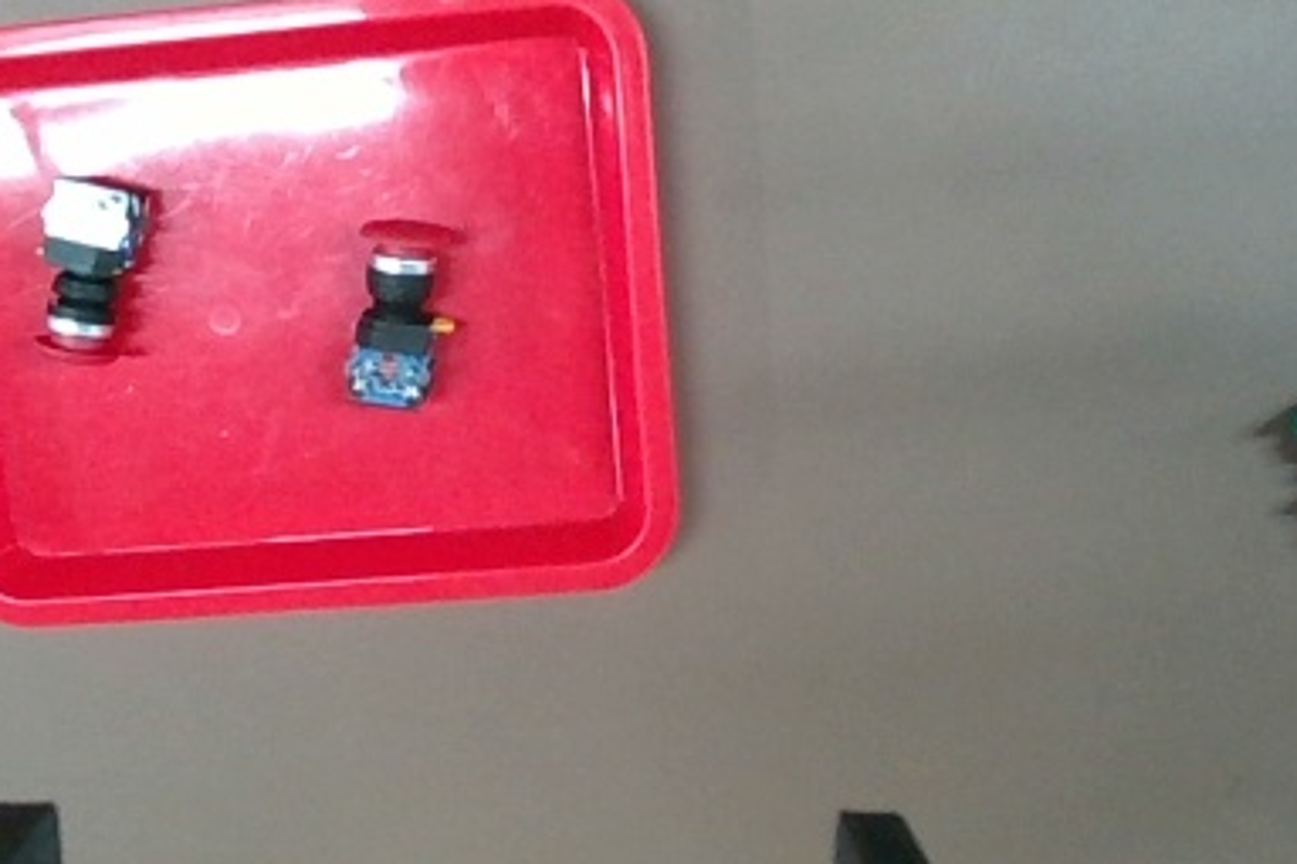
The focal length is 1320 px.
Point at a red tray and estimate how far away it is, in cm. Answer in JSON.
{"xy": [194, 472], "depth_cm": 61.2}
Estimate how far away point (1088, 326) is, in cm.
58.1
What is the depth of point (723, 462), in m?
0.602
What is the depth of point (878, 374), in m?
0.590
